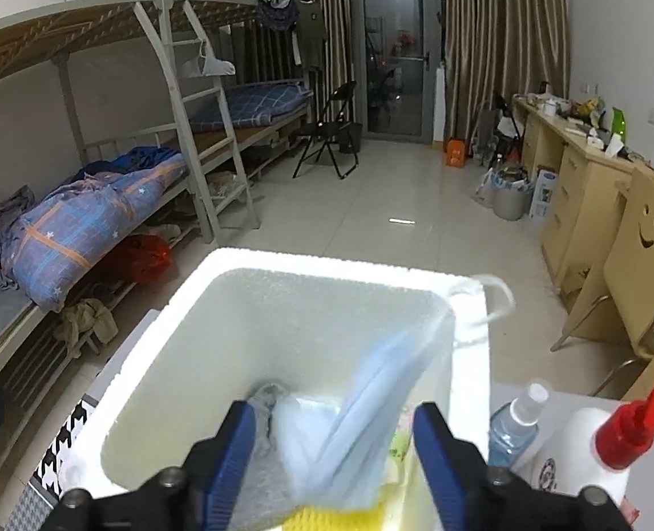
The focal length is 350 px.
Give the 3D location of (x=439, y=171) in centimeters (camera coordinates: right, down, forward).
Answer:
(93.1, -81.6, 278.4)

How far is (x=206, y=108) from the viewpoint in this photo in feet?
9.285

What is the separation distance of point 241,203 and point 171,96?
3.650 ft

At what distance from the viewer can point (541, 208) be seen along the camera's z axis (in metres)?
2.004

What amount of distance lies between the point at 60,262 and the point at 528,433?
1.216 metres

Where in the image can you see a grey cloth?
(263, 409)

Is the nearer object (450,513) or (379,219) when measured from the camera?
(450,513)

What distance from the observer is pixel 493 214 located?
216.7 cm

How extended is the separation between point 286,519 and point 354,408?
4.62 inches

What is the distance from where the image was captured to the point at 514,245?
72.89 inches

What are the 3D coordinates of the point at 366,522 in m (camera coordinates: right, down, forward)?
(0.026, 0.167, 0.184)

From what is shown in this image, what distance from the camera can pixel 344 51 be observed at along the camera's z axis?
297.1 cm

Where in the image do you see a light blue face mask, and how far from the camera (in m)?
[362,432], 0.143 m

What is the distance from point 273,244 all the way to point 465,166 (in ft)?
6.488

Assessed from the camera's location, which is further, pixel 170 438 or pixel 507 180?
pixel 507 180

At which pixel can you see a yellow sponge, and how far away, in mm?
(333, 528), 182 mm

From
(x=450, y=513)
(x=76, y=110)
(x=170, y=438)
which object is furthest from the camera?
(x=76, y=110)

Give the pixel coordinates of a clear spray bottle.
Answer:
[515,432]

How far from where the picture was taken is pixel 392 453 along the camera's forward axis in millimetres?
201

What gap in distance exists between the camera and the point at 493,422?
19.1 centimetres

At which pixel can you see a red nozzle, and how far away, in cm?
(613, 444), 9.9 cm

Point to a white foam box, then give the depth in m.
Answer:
[173, 341], 0.168 m

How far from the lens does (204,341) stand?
0.193 m
